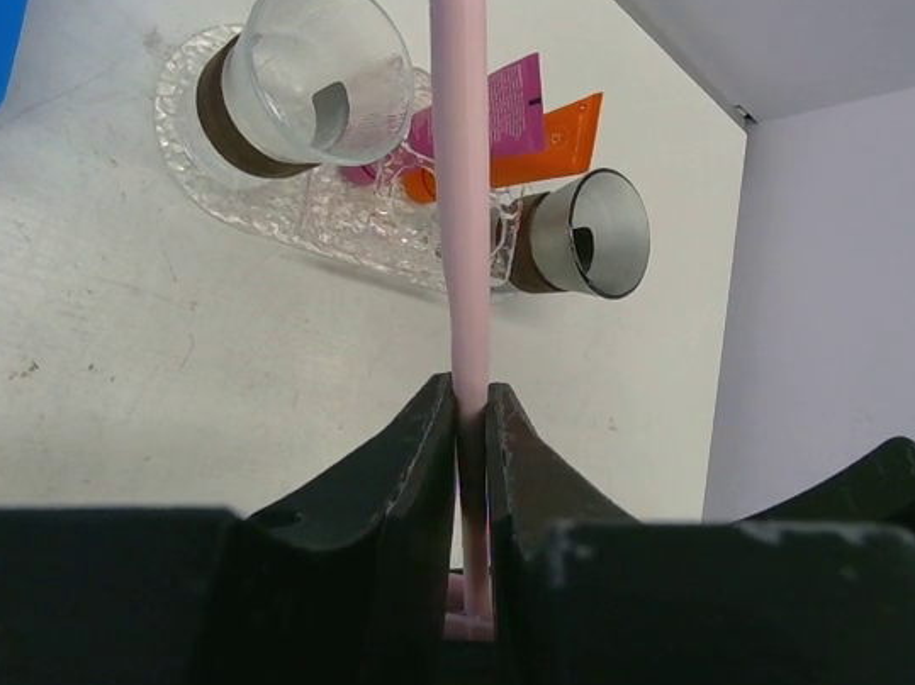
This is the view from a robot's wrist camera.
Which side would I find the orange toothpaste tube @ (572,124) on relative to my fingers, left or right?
right
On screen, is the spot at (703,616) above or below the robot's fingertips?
below
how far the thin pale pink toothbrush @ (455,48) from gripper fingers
about 0.073 meters
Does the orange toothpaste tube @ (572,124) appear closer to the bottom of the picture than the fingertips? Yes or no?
no
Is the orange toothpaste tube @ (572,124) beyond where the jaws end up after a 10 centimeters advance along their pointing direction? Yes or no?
yes
